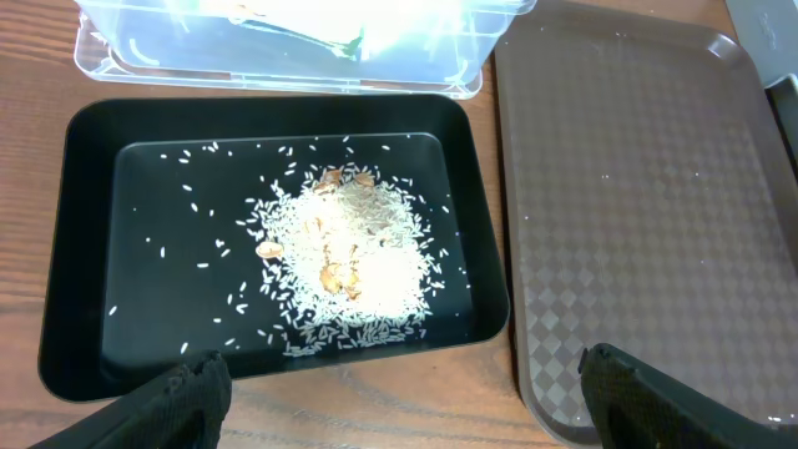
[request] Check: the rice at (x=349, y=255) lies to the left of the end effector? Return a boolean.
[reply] true
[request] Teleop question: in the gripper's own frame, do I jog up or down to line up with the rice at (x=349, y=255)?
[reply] down
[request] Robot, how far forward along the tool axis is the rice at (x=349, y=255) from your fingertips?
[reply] 18 centimeters
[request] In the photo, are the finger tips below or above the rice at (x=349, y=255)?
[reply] below
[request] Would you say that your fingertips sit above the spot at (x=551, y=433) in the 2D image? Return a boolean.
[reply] true
